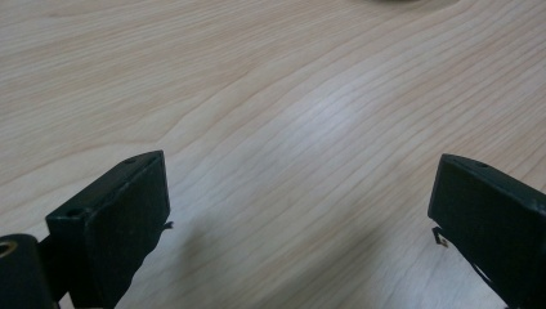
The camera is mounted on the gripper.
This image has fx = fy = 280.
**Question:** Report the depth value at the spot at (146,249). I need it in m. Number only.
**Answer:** 0.08

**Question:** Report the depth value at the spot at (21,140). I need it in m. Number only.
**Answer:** 0.12

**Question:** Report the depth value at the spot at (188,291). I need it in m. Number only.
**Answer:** 0.10

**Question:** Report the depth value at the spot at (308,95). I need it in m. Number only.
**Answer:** 0.14

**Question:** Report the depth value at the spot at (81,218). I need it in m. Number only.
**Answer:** 0.06

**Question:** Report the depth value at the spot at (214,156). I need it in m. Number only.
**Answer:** 0.12

